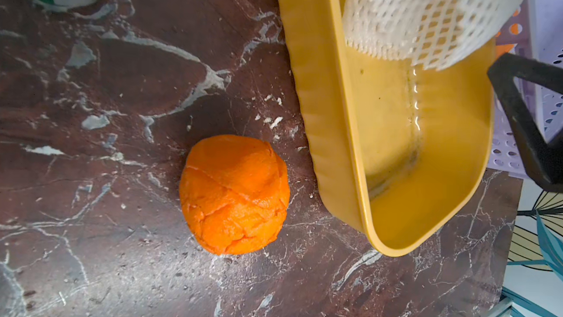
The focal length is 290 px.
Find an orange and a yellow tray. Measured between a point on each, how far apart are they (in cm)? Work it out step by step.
Orange: pixel (234, 193), depth ≈ 14.8 cm
Yellow tray: pixel (399, 124), depth ≈ 28.7 cm
Gap across the image ≈ 16.0 cm
Depth gap = 28.7 − 14.8 = 13.9 cm
Straight-line distance = √(gap across the image² + depth gap²) = √(16.0² + 13.9²) = 21.2 cm
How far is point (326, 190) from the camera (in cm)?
23.1
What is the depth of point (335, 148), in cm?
19.5
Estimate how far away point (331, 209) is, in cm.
23.8
